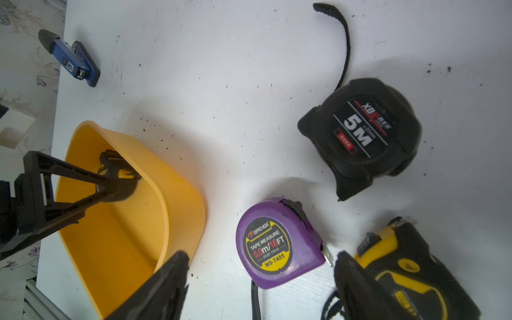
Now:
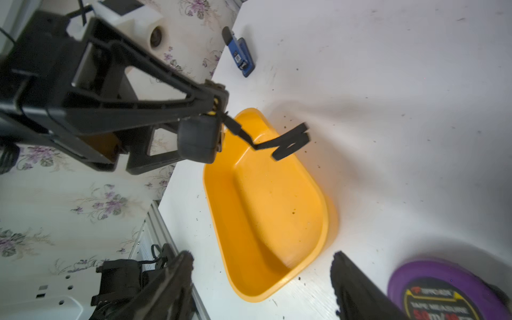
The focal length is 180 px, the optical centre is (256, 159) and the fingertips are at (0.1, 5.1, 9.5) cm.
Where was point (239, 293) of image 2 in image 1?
out of view
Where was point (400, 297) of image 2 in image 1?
[243, 247]
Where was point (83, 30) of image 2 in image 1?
out of view
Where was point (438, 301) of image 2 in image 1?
[264, 235]
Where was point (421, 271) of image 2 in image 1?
[250, 217]
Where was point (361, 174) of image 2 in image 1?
[211, 151]
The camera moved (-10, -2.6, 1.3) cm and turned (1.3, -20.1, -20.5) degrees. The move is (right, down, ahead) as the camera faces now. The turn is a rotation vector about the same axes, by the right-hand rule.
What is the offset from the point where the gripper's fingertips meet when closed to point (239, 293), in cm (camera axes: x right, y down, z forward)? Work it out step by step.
In image 1: out of view, so can't triangulate
Estimated depth ≈ 21.1 cm
Right of the camera ≈ -2.1 cm
Down from the camera ≈ 14.8 cm
Offset = (right, down, depth) - fingertips = (-2.1, 14.8, 21.1) - (0.1, 5.1, 9.5) = (-2.2, 9.7, 11.6) cm
Is that point where the fingertips would close? no
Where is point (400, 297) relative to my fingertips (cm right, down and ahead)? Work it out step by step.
In image 1: (243, 247)
Lens distortion: small
Corrected for the turn = (243, 247) rotated by (-1.3, 20.1, 20.5) degrees = (274, 254)
Shift in x = 274 - 400 = -126 px
Pixels from centre = 274 - 256 = 18 px
Depth = (focal length · move right - pixels from centre · move ahead) / shift = (180 · (-10) - 18 · 1.3) / (-126) = (-1800 - 23.4) / (-126) = -1823.4 / (-126) = 14.5 cm
Right of the camera ≈ 11.6 cm
Down from the camera ≈ 10.5 cm
Offset = (right, down, depth) - fingertips = (11.6, 10.5, 14.5) - (0.1, 5.1, 9.5) = (11.5, 5.4, 5.0) cm
Is that point where the fingertips would close? no
